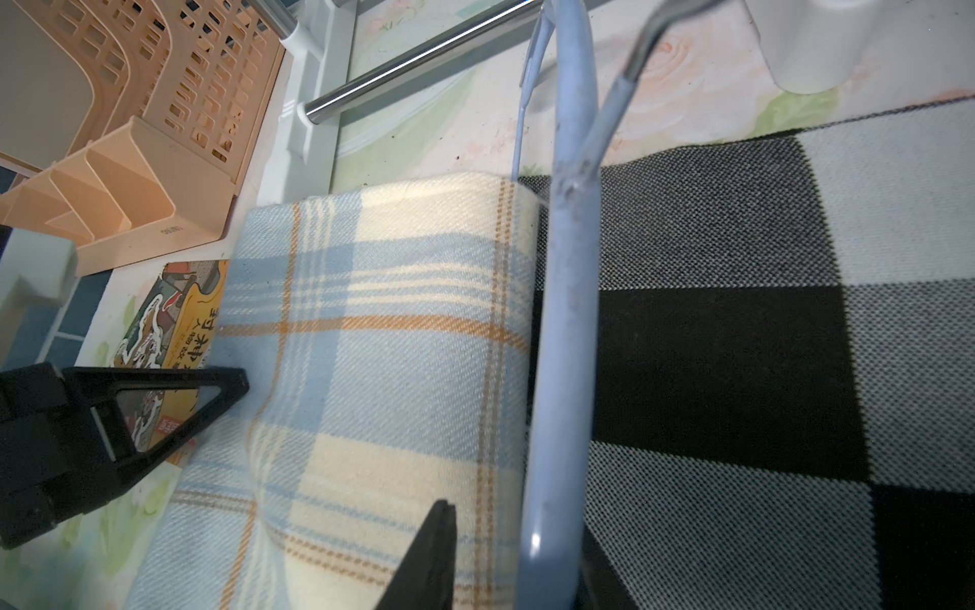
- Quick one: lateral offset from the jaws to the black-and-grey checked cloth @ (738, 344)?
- right 11.2 centimetres
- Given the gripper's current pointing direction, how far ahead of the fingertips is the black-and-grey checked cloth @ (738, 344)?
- ~7.5 centimetres
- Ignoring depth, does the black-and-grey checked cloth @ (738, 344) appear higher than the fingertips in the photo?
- yes
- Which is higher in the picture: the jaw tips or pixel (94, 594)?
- the jaw tips
